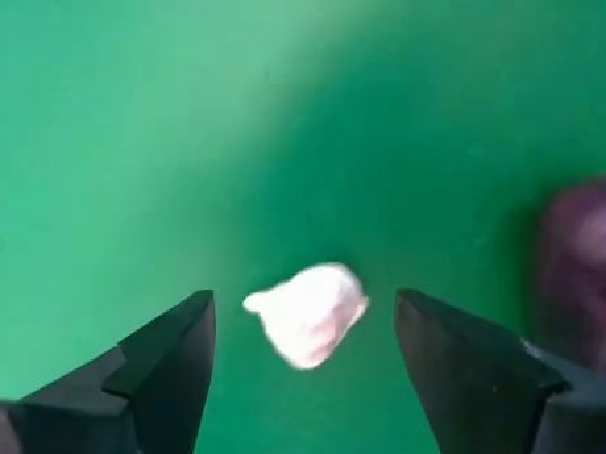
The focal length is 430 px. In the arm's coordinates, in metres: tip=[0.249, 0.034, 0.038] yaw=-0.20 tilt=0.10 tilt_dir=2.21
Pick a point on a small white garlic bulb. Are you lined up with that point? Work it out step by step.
Small white garlic bulb: pixel (308, 313)
Going straight down, the gripper lands at: (302, 274)
Error right in the picture ≈ 0.002 m
Error up in the picture ≈ -0.009 m
Picture right, in the arm's axes = (cos(yaw), sin(yaw)) = (cos(-0.20), sin(-0.20)) = (0.980, -0.199)
Picture up, in the arm's axes = (-sin(yaw), cos(yaw)) = (0.199, 0.980)
Move = error right × picture right + error up × picture up = 0.002 × (0.980, -0.199) + (-0.009) × (0.199, 0.980) = (0.000, -0.009) m
Target = tip + move = (0.249, 0.034) + (0.000, -0.009) = (0.249, 0.025) m
Length of the move = √(0.000² + (-0.009)²) = 0.009 m
Lined up (within 0.02 m)? 0.009 < 0.02, so yes
